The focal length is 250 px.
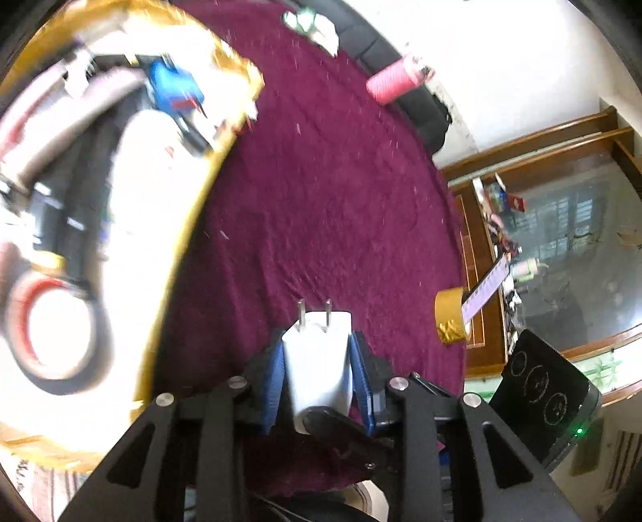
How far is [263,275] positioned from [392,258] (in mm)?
211

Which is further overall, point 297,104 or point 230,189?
point 297,104

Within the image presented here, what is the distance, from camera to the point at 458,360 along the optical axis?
472 mm

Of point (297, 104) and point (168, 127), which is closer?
point (168, 127)

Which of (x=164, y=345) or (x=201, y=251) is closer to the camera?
(x=164, y=345)

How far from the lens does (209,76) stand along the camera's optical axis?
16.1 cm

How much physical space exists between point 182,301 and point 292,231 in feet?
0.366

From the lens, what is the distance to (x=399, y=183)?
430mm

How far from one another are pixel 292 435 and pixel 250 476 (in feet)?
0.151

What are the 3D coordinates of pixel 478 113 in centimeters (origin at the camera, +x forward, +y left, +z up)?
(130.6, -122.2, 120.5)

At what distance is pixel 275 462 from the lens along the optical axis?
0.137m

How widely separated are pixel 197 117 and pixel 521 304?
1.467 meters

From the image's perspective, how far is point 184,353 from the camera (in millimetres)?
117

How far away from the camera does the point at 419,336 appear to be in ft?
1.126

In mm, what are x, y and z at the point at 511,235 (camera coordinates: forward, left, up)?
(1140, -1154, 213)

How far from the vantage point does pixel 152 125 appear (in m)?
0.092

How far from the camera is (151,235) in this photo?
11.2 cm

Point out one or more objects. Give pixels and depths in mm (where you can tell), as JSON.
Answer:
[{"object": "gold-rimmed tray", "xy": [189, 224]}, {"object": "maroon cloth", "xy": [329, 192], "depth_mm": 259}, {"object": "black tape roll", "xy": [52, 321]}, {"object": "white bottle", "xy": [148, 168], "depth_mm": 97}, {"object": "white plug adapter", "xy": [317, 361], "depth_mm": 104}, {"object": "pink roll", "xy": [395, 82], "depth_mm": 462}]
